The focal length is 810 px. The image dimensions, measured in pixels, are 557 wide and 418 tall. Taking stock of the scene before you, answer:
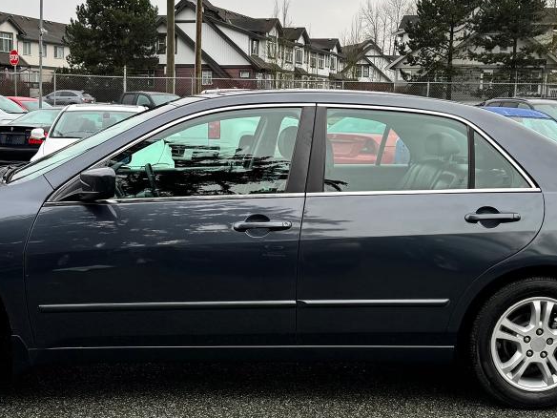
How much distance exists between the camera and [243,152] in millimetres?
4136

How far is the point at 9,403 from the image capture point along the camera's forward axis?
13.4 ft

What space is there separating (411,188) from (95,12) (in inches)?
2107

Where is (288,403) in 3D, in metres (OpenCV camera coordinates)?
(0.05, 1.02, 4.25)

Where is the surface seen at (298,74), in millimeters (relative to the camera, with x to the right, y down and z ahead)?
(1405, -9910, 59751)

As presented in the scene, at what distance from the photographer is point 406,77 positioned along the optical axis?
5895 cm

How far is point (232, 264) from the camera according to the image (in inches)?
156

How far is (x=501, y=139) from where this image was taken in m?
4.29

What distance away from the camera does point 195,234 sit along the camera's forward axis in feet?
12.9

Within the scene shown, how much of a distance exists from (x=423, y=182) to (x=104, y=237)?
1.65m

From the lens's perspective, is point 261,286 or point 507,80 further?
point 507,80

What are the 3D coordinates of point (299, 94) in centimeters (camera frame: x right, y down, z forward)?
(11, -61, 432)

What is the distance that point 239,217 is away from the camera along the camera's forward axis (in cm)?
398

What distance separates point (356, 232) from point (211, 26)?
2578 inches

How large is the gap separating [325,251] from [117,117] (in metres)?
8.90

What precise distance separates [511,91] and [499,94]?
576mm

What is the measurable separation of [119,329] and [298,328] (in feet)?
2.90

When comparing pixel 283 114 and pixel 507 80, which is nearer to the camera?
pixel 283 114

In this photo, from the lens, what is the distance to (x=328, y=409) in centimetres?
418

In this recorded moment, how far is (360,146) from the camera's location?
13.9ft
